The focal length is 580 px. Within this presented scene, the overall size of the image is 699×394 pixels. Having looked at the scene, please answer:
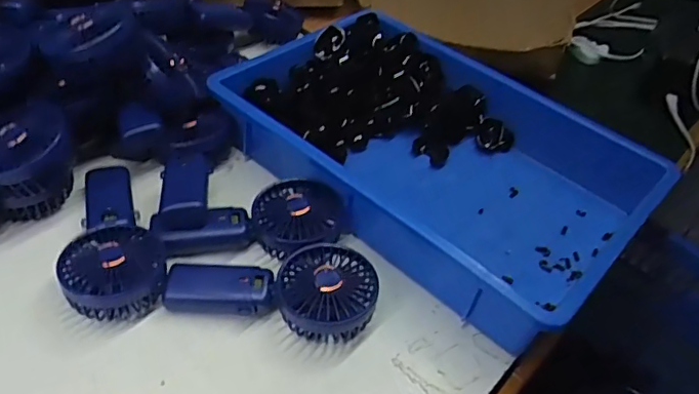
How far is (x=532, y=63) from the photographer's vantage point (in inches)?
32.67

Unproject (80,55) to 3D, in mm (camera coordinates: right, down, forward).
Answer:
(-245, -128, 518)

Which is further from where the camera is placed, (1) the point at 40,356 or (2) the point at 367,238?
(2) the point at 367,238

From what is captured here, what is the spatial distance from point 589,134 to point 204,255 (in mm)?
451

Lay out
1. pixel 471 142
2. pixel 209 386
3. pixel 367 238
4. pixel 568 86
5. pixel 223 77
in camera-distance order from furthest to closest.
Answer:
pixel 568 86, pixel 471 142, pixel 223 77, pixel 367 238, pixel 209 386

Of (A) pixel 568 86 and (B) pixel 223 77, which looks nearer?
(B) pixel 223 77

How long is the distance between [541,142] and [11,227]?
0.590 m

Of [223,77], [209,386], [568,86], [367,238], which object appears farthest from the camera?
[568,86]

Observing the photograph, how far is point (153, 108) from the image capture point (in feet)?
1.918

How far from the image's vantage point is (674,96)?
887mm

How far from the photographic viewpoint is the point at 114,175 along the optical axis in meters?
0.589

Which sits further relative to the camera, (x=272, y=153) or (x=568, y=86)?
(x=568, y=86)

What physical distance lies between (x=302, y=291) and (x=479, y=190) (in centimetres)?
27.7

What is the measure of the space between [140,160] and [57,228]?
12.3 centimetres

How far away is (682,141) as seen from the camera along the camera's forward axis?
860 mm

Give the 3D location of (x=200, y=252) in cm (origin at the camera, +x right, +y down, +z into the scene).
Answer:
(-14.5, 5.4, 55.8)

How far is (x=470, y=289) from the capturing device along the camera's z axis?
50.2cm

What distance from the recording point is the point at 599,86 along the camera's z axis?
1.009 meters

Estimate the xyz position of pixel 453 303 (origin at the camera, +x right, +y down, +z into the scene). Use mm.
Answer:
(95, 97, 538)

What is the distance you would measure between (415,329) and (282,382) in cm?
12.9

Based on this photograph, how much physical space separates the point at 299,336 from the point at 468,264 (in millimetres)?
156

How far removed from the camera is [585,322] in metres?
1.321

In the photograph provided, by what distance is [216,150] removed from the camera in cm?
62.0
